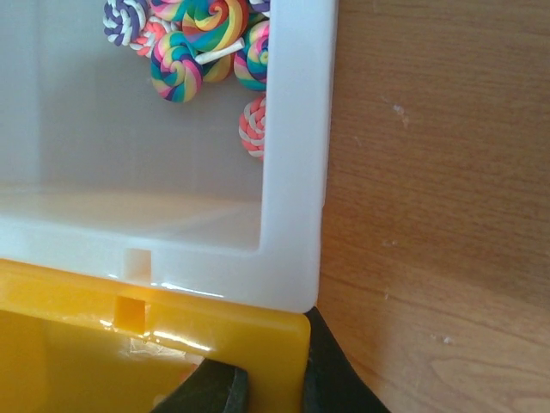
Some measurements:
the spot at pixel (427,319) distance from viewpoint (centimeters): 12
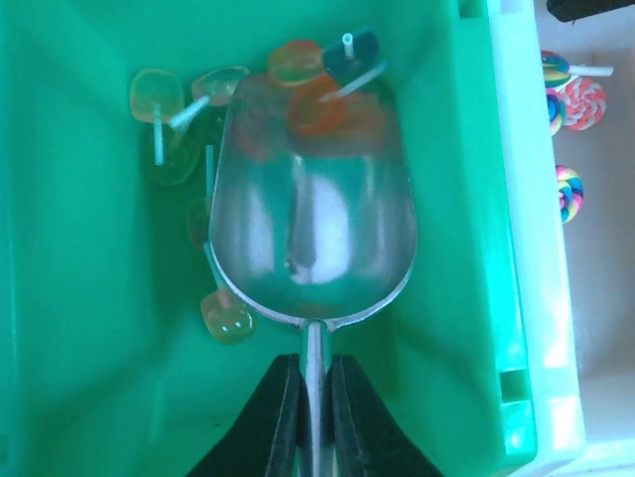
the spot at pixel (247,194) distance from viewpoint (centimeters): 12
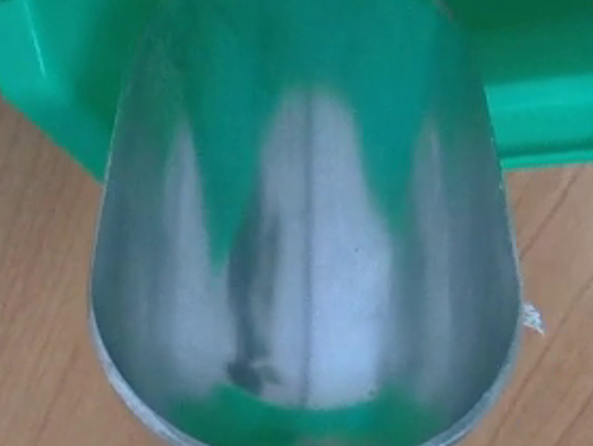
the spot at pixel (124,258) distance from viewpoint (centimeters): 12
